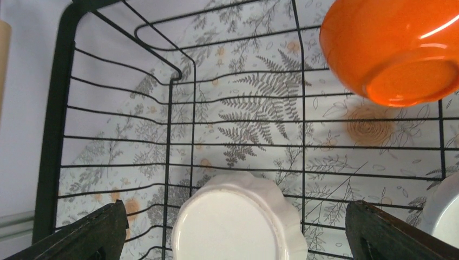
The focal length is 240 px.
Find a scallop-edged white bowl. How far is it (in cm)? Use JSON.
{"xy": [238, 222], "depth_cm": 21.5}
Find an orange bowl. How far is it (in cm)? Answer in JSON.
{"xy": [389, 40], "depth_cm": 14.4}
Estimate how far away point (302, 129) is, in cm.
26.7
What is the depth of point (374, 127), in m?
0.24
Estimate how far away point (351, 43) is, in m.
0.16
